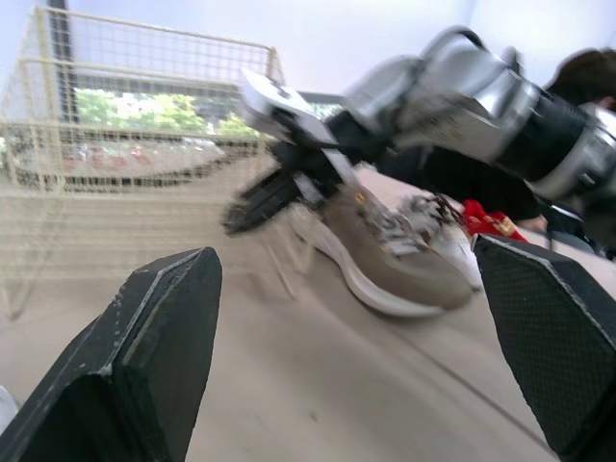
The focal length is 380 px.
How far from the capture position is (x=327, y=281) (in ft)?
1.277

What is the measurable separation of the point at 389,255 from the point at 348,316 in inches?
2.74

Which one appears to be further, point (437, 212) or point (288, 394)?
point (437, 212)

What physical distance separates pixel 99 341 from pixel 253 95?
8.58 inches

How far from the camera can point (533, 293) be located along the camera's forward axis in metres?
0.075

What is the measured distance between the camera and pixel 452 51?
26.9 cm

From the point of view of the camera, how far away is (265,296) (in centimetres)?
34.6

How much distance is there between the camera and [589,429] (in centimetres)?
6.1

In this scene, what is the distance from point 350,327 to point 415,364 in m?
0.061

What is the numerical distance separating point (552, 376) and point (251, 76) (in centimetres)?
25.1

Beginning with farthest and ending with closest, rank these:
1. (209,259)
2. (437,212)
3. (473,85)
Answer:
(437,212), (473,85), (209,259)

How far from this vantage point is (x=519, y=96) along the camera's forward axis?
25.8cm

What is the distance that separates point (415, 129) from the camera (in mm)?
297

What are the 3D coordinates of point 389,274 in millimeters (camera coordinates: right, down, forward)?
(73, 40, 349)

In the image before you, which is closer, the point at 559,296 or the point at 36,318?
the point at 559,296

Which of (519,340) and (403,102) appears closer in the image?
(519,340)

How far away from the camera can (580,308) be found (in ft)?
0.206

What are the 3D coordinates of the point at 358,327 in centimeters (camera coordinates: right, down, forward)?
(4.3, 8.5, 33.5)

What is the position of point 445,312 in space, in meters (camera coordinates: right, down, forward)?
(0.134, 0.080, 0.376)

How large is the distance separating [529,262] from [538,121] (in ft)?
0.758

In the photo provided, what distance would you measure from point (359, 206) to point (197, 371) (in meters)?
0.345

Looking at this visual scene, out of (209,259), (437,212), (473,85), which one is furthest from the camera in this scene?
(437,212)

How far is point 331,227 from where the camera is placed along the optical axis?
0.398m
